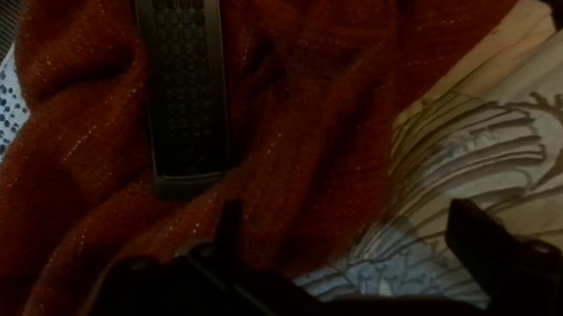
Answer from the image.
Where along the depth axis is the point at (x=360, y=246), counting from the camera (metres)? approximately 0.205 m
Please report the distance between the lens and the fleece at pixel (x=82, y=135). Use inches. approximately 8.6 in
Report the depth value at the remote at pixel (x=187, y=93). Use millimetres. approximately 226 mm
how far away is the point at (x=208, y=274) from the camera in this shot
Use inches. approximately 4.1 in
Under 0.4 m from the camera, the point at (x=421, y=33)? yes
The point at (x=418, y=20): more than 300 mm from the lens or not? no
